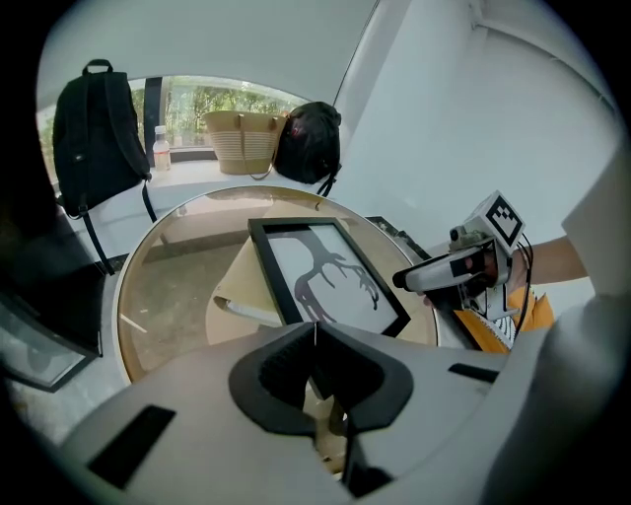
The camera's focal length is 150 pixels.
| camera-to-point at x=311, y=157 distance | 23.5 inches. |
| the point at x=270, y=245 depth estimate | 6.7 inches. |
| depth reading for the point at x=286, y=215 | 10.4 inches. |
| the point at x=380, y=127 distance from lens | 28.6 inches. |
